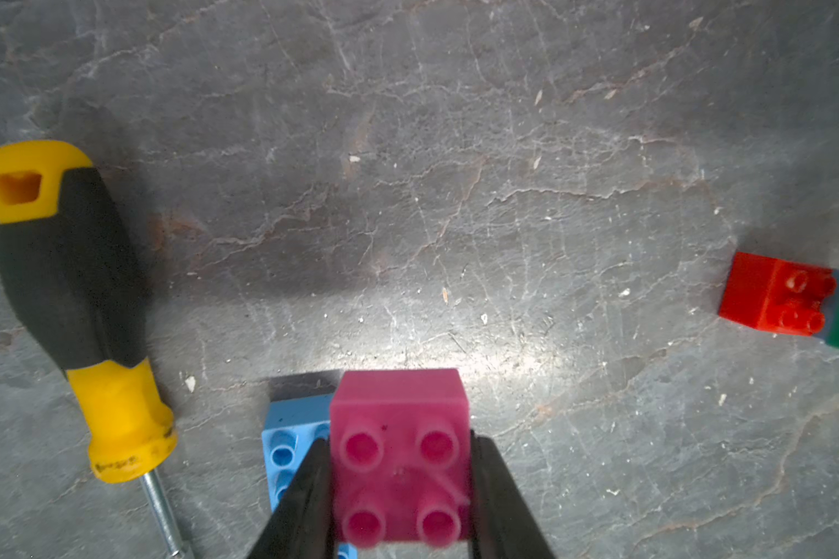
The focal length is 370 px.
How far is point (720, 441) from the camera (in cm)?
20.2
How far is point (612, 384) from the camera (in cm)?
18.3
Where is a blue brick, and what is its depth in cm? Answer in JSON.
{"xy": [299, 418], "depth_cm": 14.4}
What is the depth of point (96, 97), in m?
0.127
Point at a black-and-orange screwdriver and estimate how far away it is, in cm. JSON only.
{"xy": [71, 275], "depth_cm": 10.9}
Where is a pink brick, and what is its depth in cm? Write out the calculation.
Location: (398, 413)
Endpoints: (332, 459), (469, 457)
Size in the image = sqrt((469 - 332)^2 + (459 - 457)^2) = 137 px
Physical size: about 3.1 cm
Distance = focal length * physical size / size in the image = 370 * 3.1 / 137 = 8.4 cm
